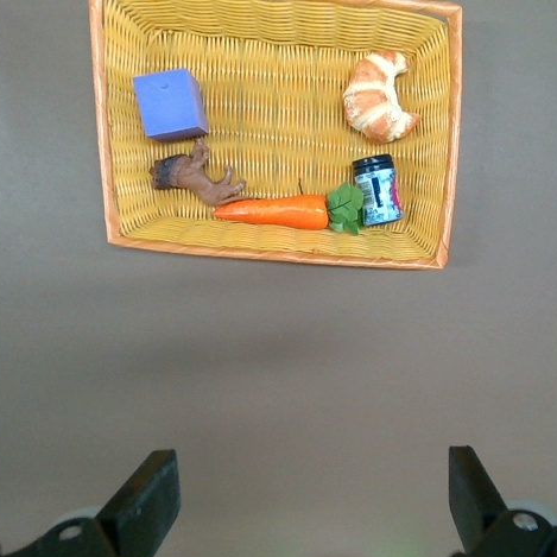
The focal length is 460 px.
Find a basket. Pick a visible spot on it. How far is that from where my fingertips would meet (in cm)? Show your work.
Where the fingertips would meet: at (315, 454), depth ≈ 16.4 cm
Basket: at (270, 62), depth ≈ 55.1 cm
Ahead = object depth − fingertip depth = 55.1 − 16.4 = 38.7 cm
Right of the fingertips ≈ -8.0 cm
Down from the fingertips ≈ -33.1 cm
Straight-line distance = √(ahead² + right² + down²) = √(38.7² + (-8.0)² + (-33.1)²) = 51.5 cm
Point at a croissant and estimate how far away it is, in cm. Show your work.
Position in the image: (371, 101)
Opposite edges: (368, 56), (389, 142)
Size in pixels = √((389 − 368)² + (142 − 56)²) = 89 px
Physical size ≈ 9.6 cm
Depth = focal length × physical size / size in pixels = 460 × 9.6 / 89 = 49.6 cm
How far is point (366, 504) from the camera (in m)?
0.653
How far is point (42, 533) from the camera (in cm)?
64.3
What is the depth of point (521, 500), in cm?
66.0
